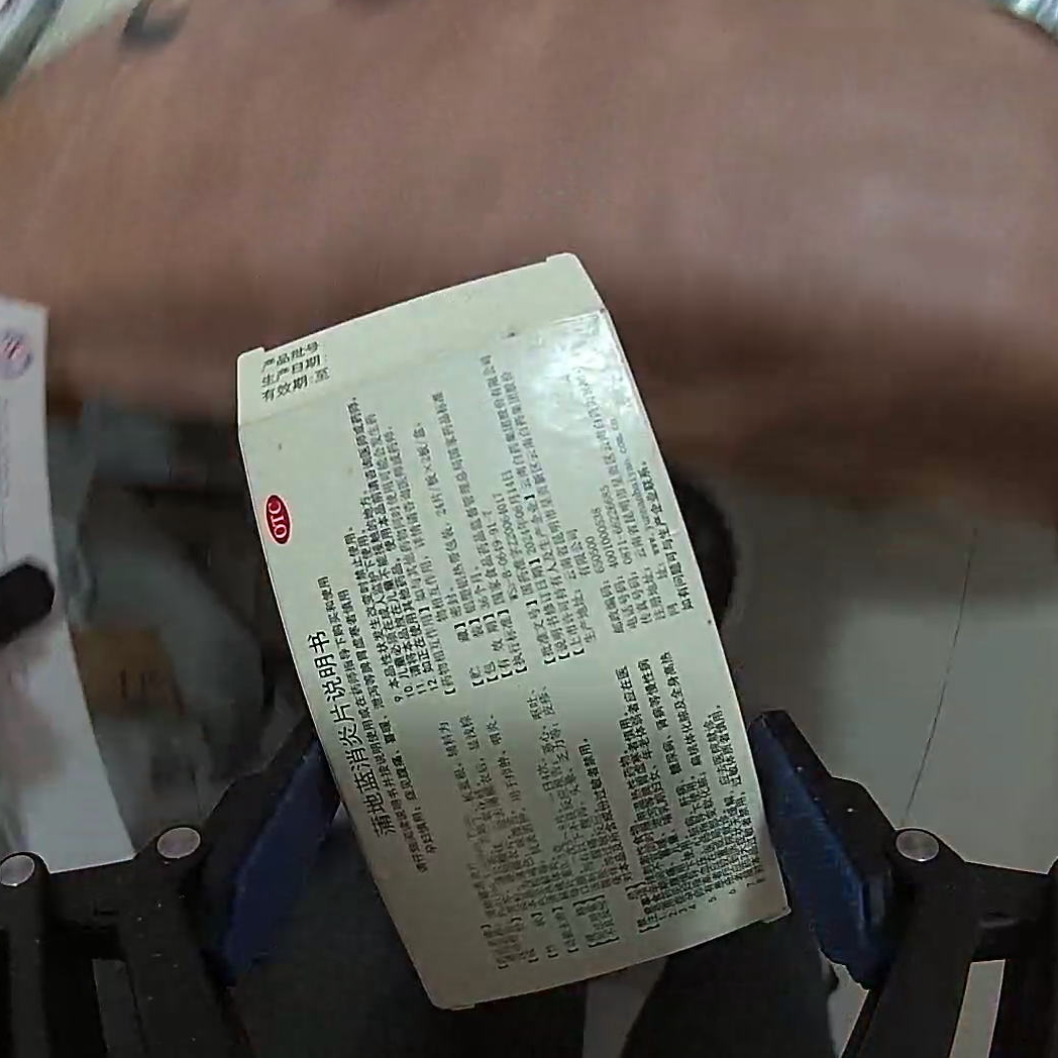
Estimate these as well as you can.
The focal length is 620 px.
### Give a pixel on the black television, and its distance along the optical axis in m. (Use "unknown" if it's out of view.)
unknown

### I'd like to know the width of the cream medicine box at x=491, y=613. Give it in m. Number only. (Use "unknown" if it's out of view.)
0.07

